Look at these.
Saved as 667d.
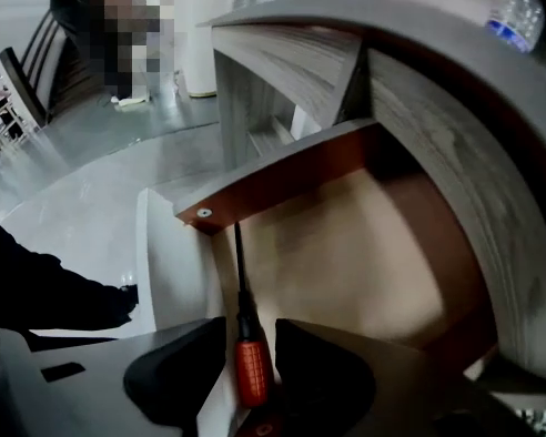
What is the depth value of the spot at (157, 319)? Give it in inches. 2.6
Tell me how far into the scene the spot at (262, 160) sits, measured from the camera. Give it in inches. 4.6
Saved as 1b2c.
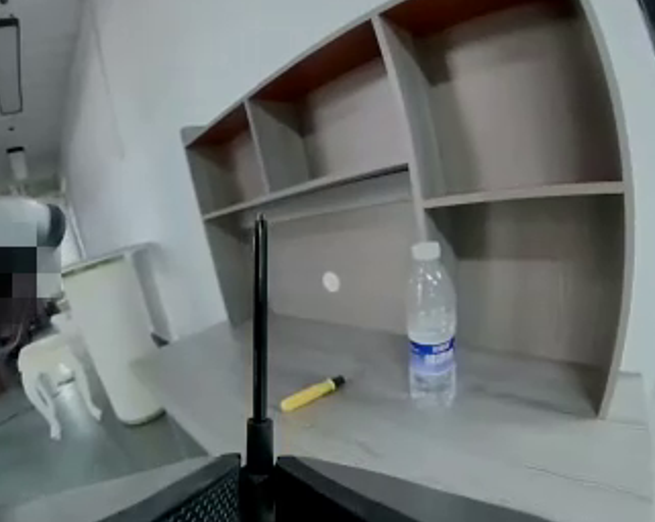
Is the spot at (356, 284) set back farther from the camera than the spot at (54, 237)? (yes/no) Yes
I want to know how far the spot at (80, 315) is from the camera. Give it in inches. 35.7
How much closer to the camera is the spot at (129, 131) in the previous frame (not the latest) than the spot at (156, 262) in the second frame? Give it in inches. 31.8
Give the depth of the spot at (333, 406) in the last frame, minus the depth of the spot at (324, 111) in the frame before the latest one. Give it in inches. 12.0
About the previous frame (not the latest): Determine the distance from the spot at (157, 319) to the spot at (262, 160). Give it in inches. 4.8
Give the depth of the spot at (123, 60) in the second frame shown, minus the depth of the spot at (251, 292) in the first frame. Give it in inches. 39.6
